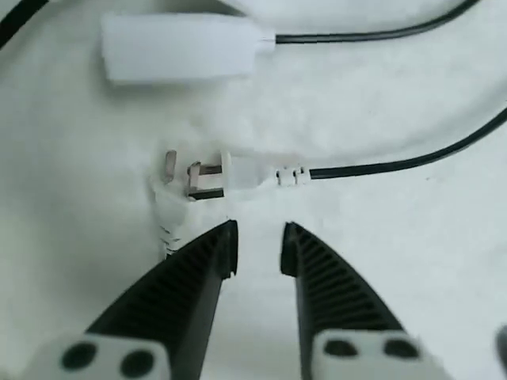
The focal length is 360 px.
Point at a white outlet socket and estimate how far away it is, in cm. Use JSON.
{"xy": [183, 47], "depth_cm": 11.9}
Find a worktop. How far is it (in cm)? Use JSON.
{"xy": [444, 238], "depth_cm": 18.5}
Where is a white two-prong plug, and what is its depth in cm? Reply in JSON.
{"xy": [230, 176], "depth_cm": 17.1}
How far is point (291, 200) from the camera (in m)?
0.18
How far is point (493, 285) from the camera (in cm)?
20.0
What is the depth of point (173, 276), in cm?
10.3
